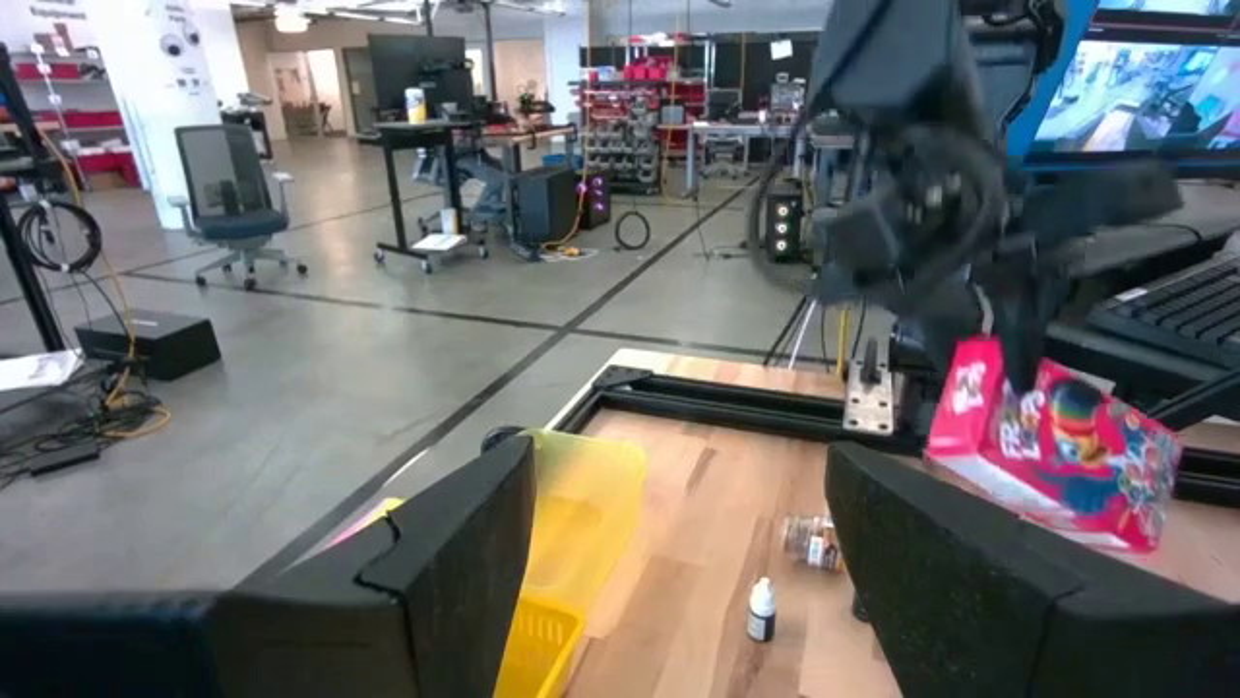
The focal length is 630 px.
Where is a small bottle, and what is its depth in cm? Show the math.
Position in the image: (764, 594)
Endpoints: (761, 580), (761, 640)
Apparent size = 640 - 580 = 60 px
Actual size ≈ 4.3 cm
Depth = focal length · actual size / apparent size = 630 · 4.3 / 60 = 45.1 cm
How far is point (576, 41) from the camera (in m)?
5.303
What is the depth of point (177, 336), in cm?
281.6
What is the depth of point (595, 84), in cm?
531.3
